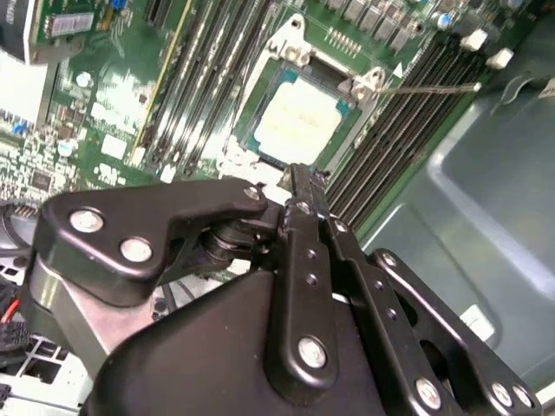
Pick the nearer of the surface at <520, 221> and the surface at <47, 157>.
The nearer one is the surface at <520, 221>.

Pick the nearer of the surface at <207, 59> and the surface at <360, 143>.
The nearer one is the surface at <207, 59>.

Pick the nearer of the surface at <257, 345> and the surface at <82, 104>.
The nearer one is the surface at <257, 345>.

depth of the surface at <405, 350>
It's 7.4 centimeters away.

